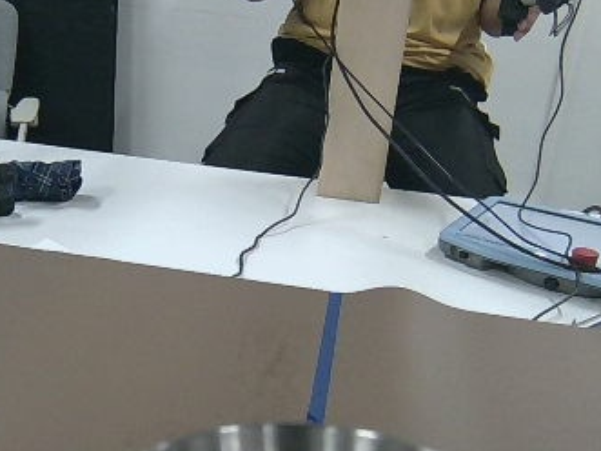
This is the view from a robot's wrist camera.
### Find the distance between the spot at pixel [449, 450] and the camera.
It's roughly 0.475 m from the lens.

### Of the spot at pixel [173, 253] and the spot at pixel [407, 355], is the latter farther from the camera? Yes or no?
No

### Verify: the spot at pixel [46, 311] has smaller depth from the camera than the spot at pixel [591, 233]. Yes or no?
Yes

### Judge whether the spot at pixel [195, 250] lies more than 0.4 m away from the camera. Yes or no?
Yes

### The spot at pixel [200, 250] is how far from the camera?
The depth is 1.014 m.

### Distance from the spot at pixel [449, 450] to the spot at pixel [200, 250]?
~0.584 m

